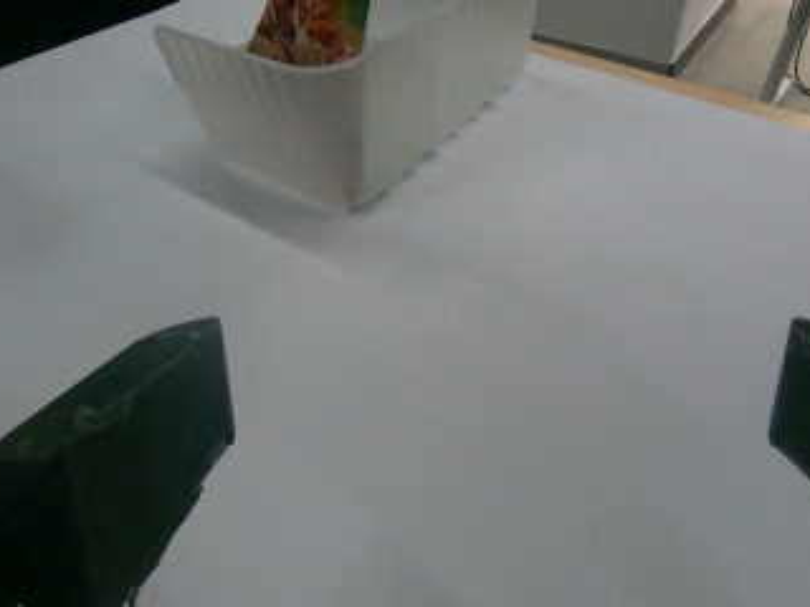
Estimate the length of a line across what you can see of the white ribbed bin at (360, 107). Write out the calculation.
Actual size ≈ 20.8 cm
Edges: (200, 122), (507, 89)
Size in pixels = √((507 − 200)² + (122 − 89)²) = 309 px
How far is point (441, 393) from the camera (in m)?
0.238
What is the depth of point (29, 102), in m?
0.425
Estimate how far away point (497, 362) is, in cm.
24.7
